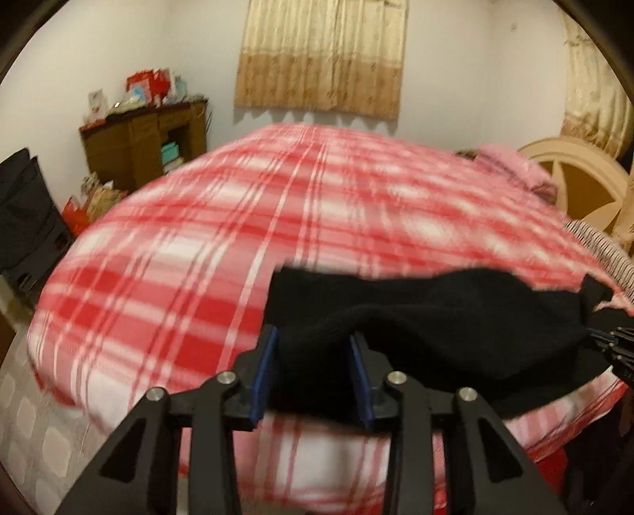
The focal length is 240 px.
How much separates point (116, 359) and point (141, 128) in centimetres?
173.5

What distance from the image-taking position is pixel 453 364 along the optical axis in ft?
0.488

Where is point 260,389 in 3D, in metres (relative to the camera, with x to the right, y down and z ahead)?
(-0.018, 0.044, 0.080)

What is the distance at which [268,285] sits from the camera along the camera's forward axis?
0.214 metres

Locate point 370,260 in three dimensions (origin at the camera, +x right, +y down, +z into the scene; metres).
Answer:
(0.070, -0.012, 0.272)

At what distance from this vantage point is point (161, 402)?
62 millimetres

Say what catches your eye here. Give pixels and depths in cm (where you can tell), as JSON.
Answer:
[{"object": "pink pillow", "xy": [511, 166]}, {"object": "brown wooden desk", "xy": [146, 146], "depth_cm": 124.1}]

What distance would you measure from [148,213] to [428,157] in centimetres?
108.5

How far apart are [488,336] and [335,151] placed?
67.0cm

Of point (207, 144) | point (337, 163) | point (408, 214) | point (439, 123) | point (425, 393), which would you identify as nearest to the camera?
point (425, 393)

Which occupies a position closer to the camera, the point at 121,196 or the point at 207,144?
the point at 121,196

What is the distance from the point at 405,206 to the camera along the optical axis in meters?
0.411

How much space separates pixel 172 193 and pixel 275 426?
1.188 feet

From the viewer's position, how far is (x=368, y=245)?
0.972 ft

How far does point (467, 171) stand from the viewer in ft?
2.857

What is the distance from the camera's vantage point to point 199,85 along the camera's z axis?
172.5 cm

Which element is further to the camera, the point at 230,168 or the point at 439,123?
the point at 439,123

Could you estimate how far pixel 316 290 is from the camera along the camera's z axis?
0.620 feet
